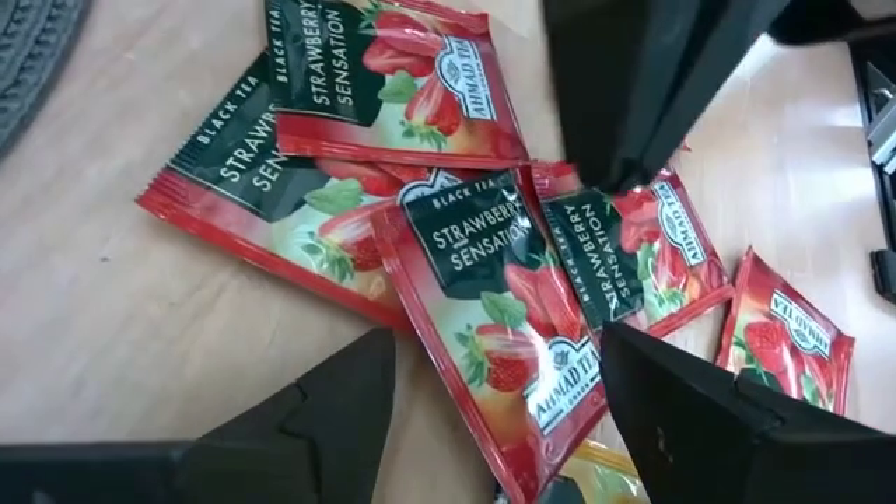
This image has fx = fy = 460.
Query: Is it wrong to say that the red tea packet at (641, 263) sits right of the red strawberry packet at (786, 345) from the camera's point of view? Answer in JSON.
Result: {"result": "yes"}
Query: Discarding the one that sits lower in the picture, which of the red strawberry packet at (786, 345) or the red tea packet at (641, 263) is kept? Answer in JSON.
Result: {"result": "the red tea packet"}
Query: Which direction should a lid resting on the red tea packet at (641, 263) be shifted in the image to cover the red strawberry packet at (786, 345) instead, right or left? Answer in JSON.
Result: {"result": "right"}
